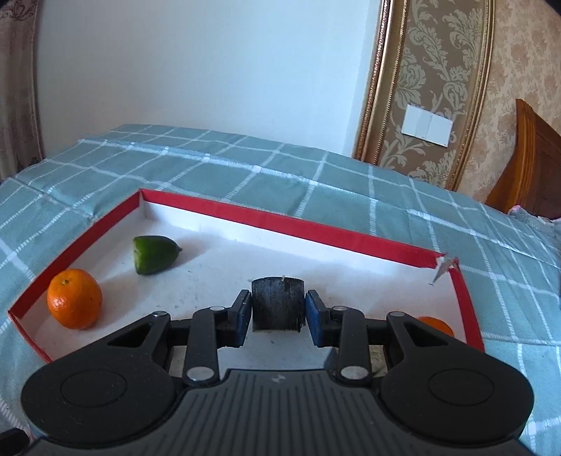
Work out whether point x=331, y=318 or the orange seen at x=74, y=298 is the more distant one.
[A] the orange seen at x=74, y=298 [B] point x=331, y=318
[A]
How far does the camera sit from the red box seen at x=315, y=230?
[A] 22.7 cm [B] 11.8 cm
[A]
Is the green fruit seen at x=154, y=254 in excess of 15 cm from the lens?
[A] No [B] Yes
[B]
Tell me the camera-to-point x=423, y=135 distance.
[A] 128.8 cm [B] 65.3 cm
[B]
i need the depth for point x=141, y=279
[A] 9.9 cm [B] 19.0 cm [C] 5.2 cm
[B]
